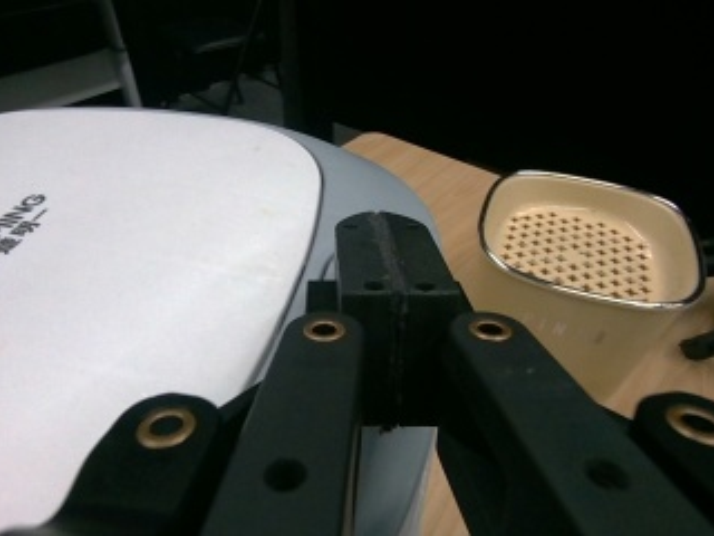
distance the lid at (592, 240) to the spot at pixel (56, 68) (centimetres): 204.0
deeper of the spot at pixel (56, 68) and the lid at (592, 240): spot at pixel (56, 68)
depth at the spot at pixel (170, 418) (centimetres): 6.0
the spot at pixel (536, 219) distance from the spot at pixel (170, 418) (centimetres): 37.7
